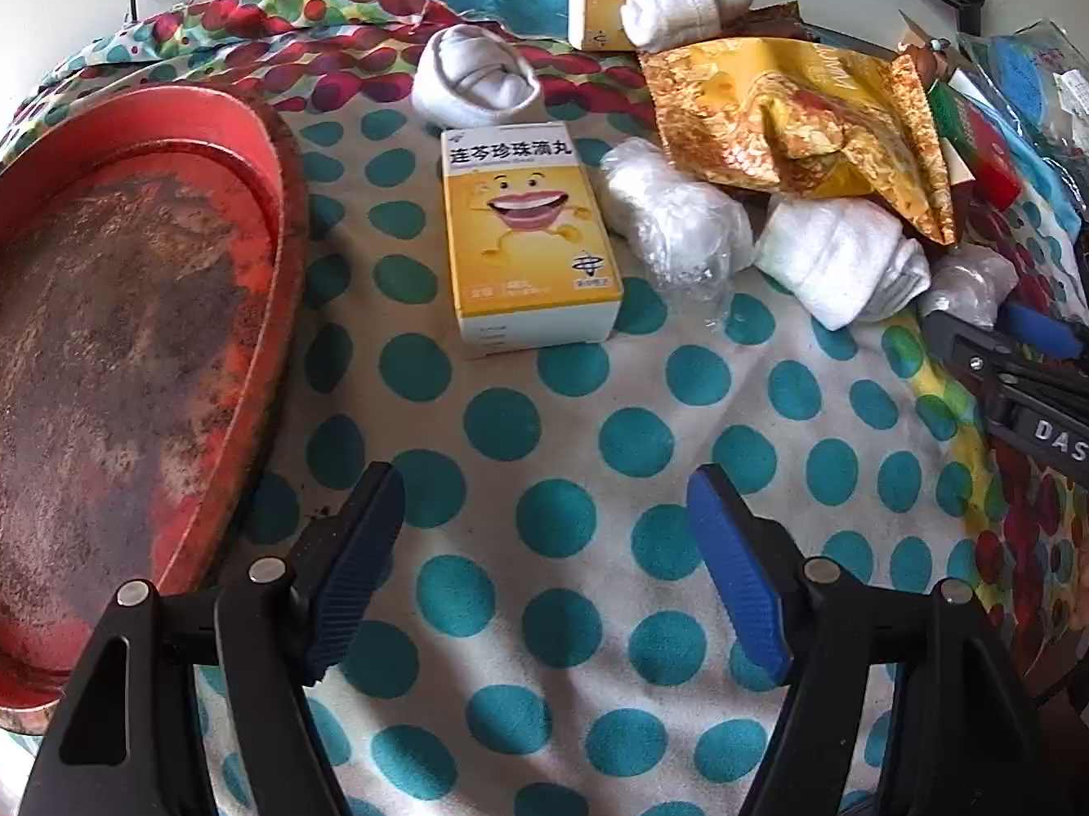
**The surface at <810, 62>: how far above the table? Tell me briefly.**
Its height is 0.068 metres.

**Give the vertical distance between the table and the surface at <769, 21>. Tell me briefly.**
It's 0.055 metres up.

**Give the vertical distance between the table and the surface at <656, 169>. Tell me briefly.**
It's 0.036 metres up.

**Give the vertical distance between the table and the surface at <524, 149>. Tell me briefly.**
Its height is 0.029 metres.

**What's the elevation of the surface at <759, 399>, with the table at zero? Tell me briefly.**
It's 0.000 metres up.

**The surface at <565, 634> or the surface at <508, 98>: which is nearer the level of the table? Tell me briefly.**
The surface at <565, 634> is lower.

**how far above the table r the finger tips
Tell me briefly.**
The tips are 0.021 metres up.

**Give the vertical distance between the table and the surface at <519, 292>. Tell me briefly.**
It's 0.028 metres up.

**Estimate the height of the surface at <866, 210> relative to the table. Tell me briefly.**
It's 0.045 metres up.

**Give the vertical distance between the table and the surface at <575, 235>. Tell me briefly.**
Its height is 0.028 metres.

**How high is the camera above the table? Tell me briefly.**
The camera is at 0.152 metres.

